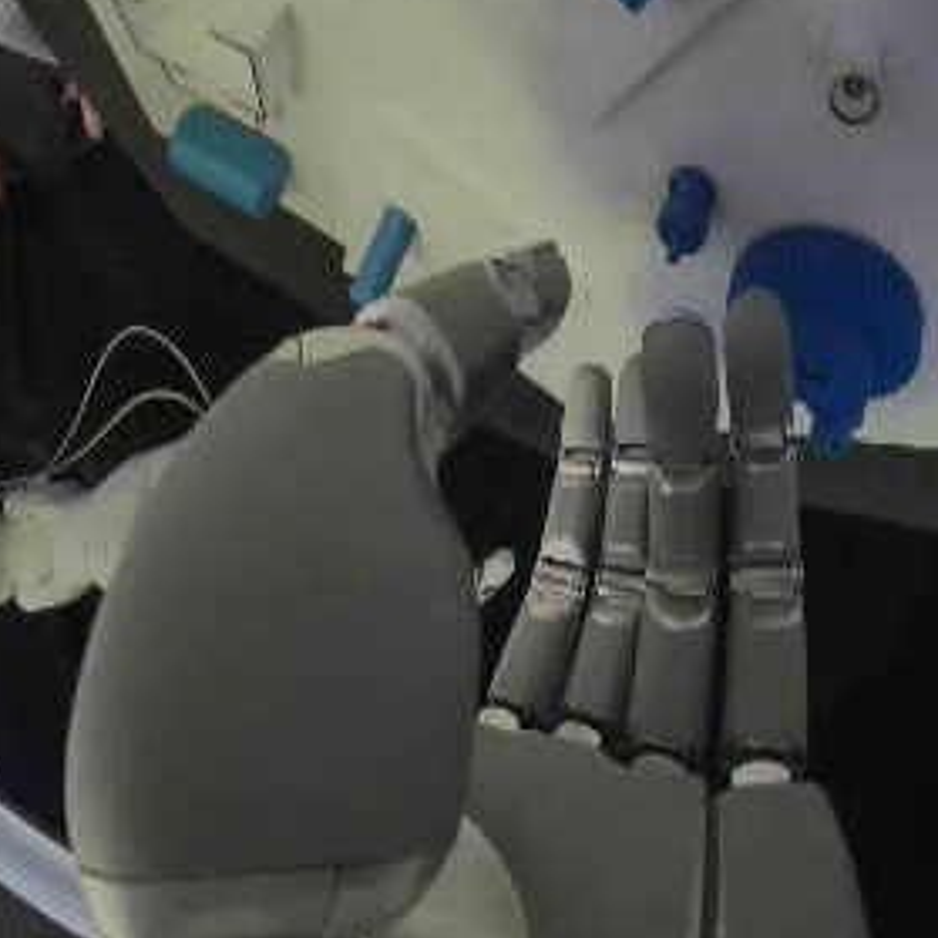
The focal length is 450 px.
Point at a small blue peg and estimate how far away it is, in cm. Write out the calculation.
Location: (684, 210)
Edge pixels: (675, 258), (695, 170)
Size in the image = sqrt((695 - 675)**2 + (258 - 170)**2) = 90 px
True size ~ 2.0 cm
Depth = focal length * true size / size in the image = 450 * 2.0 / 90 = 10.0 cm
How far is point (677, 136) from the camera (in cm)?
9.3
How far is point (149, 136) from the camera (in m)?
0.29
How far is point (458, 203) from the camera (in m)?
0.17
